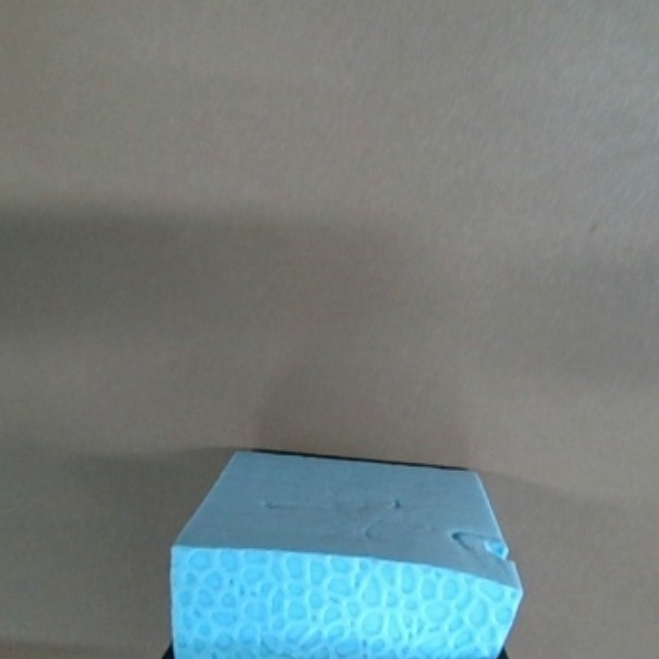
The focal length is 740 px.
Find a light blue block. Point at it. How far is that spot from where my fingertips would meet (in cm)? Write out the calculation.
Where the fingertips would meet: pixel (338, 650), depth ≈ 16.4 cm
Light blue block: pixel (347, 589), depth ≈ 12.3 cm
Ahead = object depth - fingertip depth = 12.3 - 16.4 = -4.1 cm
Right of the fingertips ≈ 0.4 cm
Down from the fingertips ≈ -2.5 cm
Straight-line distance = sqrt(ahead^2 + right^2 + down^2) = sqrt((-4.1)^2 + 0.4^2 + (-2.5)^2) = 4.8 cm
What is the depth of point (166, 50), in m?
0.165
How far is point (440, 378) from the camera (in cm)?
18.0
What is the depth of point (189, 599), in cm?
12.3
